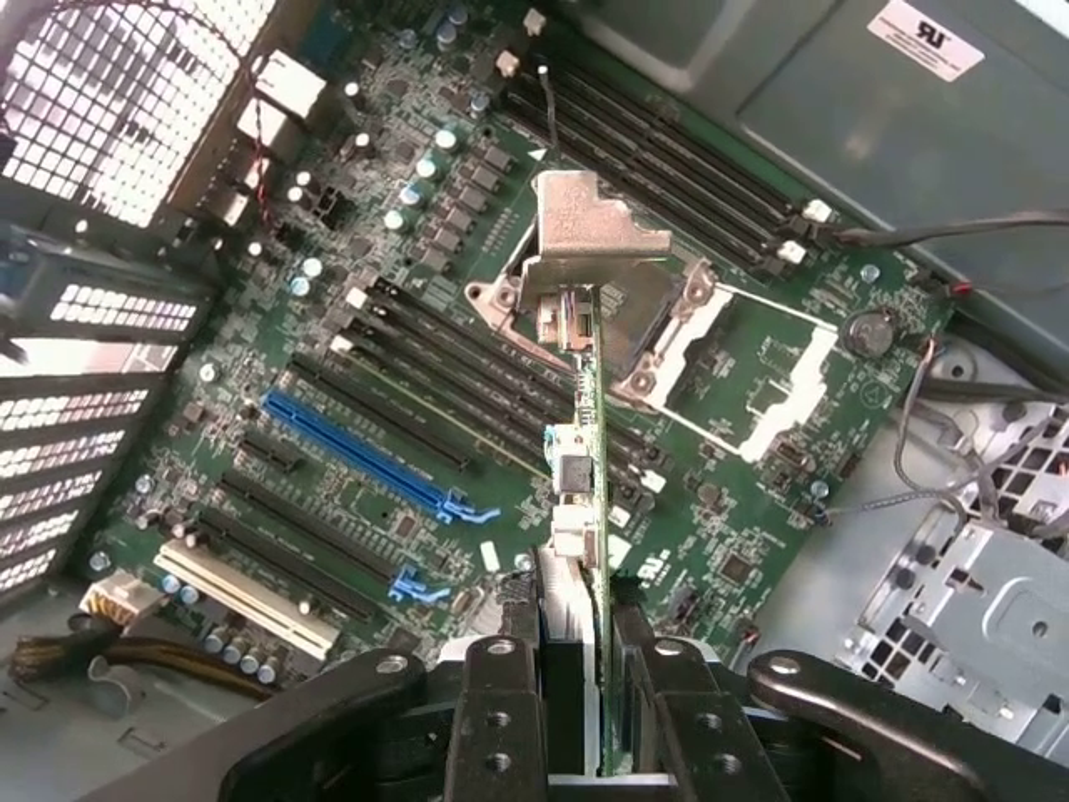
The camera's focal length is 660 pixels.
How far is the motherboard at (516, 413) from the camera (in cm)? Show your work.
True span ≈ 29.3 cm
Endpoints: (222, 240), (783, 570)
Span in pixels = √((783 - 222)² + (570 - 240)²) = 651 px
Distance from the camera = focal length · true span / span in pixels = 660 · 29.3 / 651 = 29.7 cm
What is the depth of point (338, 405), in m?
0.293
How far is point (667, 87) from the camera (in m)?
0.286
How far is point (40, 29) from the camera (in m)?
0.166
